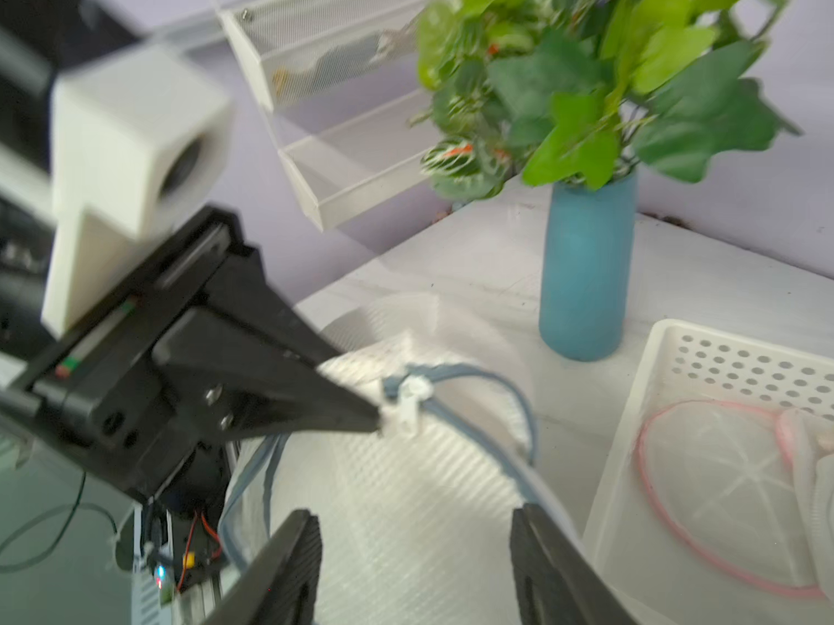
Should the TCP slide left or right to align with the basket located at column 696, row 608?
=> Compared with the jaws, the basket located at column 696, row 608 is off to the right.
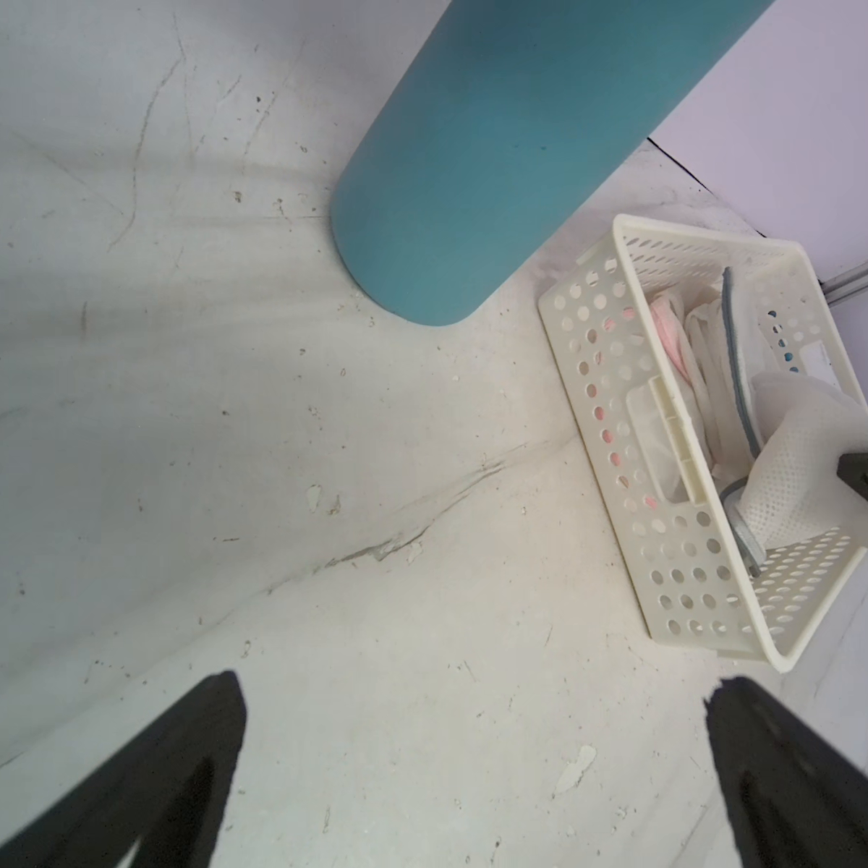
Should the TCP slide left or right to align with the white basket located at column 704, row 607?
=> Compared with the jaws, the white basket located at column 704, row 607 is off to the right.
